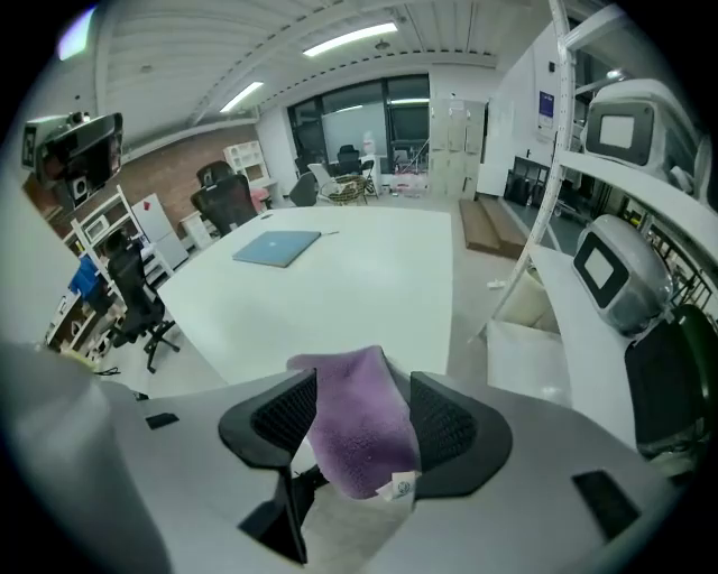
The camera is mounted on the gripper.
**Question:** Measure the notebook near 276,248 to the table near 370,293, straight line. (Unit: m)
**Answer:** about 0.283 m

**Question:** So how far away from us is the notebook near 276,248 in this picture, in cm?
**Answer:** about 39.2 cm

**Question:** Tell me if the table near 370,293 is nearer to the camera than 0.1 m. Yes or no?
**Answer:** no

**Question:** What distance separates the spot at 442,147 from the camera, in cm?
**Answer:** about 223.3 cm

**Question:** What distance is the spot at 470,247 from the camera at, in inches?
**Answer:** about 62.9 in

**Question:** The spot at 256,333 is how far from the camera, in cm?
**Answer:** about 22.4 cm

